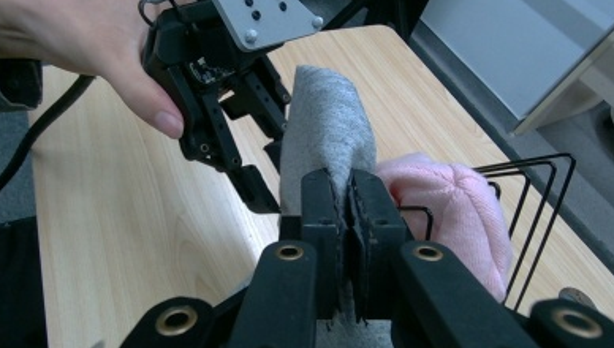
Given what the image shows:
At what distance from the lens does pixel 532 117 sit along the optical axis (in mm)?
1382

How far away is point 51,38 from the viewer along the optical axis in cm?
20.1

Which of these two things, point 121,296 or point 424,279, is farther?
point 121,296

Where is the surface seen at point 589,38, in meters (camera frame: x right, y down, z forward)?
(0.937, -0.449, 1.127)

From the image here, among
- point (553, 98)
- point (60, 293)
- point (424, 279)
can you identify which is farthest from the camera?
point (553, 98)

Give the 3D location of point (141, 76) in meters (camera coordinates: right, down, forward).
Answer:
(-0.094, -0.055, 0.195)

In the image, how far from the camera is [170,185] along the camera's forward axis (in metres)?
0.395

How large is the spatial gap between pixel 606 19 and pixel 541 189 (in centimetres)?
59.4

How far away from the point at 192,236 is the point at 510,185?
432 mm

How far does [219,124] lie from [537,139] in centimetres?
164.8

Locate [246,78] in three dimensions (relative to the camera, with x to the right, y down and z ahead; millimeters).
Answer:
(-41, -64, 231)

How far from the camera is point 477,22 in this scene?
1467mm

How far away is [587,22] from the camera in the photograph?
112.0cm

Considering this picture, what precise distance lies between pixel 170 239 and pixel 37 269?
0.463 ft

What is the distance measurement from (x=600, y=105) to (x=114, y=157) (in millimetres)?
2160

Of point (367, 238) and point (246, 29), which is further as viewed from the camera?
point (246, 29)

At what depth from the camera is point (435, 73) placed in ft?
5.422

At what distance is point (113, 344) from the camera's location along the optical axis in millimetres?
298

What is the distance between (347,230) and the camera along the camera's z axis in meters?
0.091

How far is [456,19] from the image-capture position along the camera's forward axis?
1.556 meters

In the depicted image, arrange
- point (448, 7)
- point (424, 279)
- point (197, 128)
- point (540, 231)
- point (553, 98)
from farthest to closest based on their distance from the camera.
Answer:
point (448, 7), point (553, 98), point (540, 231), point (197, 128), point (424, 279)

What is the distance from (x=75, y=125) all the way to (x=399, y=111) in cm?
44.3

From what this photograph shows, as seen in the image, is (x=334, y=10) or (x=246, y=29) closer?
(x=246, y=29)
